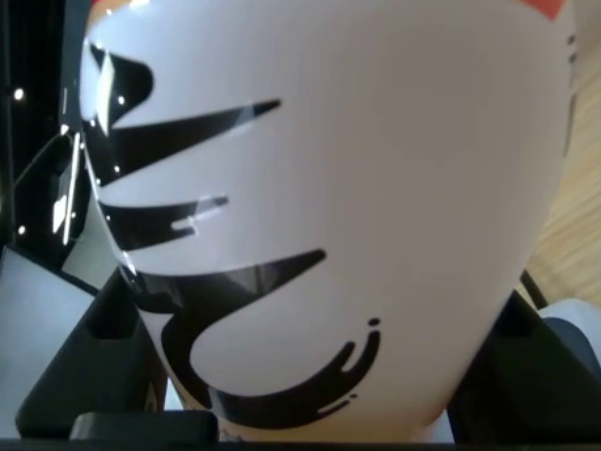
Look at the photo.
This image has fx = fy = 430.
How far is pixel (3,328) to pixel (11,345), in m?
0.034 m
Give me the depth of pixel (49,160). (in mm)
3604 mm
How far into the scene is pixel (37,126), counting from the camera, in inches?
130.0 in
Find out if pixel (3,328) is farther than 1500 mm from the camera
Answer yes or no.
No
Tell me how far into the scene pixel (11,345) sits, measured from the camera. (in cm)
64.8 cm
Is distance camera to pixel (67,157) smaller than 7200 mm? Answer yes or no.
Yes
